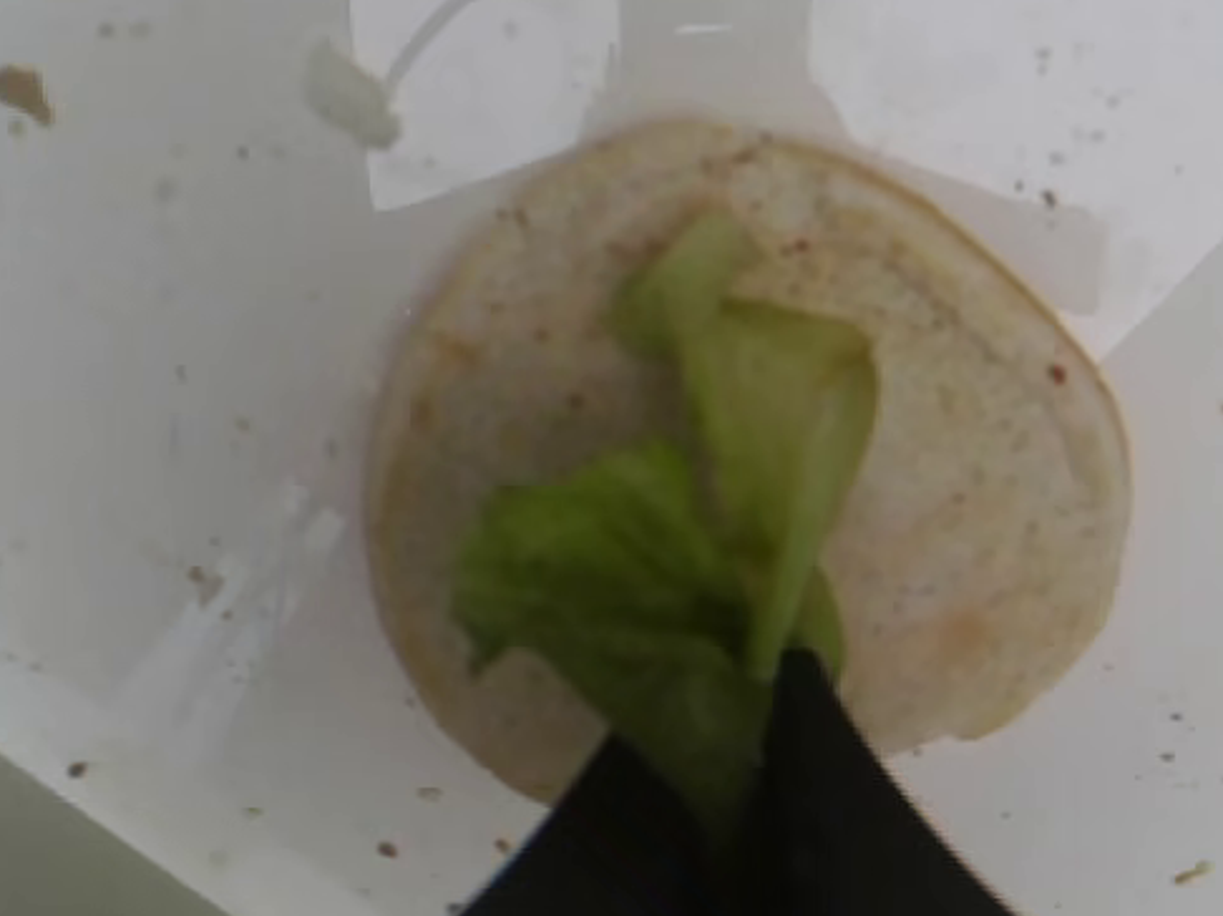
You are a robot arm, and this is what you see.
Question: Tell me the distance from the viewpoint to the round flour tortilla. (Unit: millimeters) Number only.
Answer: 146

